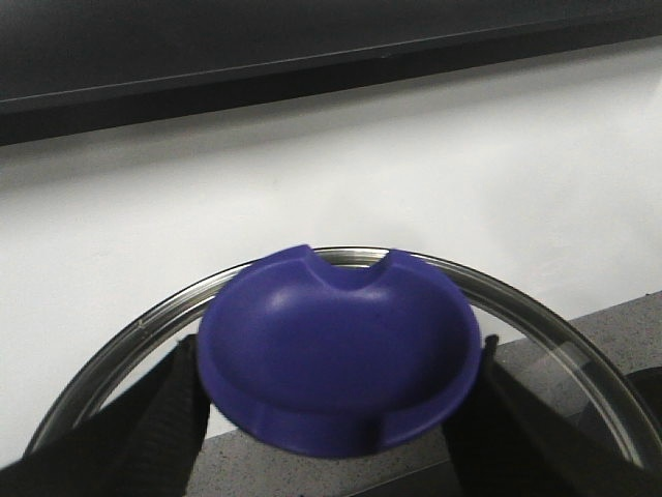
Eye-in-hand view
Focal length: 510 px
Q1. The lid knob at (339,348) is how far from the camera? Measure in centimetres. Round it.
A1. 11

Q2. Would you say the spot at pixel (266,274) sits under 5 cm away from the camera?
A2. no

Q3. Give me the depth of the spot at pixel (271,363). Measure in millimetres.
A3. 102

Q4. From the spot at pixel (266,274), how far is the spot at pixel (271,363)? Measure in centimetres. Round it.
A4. 2

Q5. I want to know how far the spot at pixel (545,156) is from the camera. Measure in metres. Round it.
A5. 0.45

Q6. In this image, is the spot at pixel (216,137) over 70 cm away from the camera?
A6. no

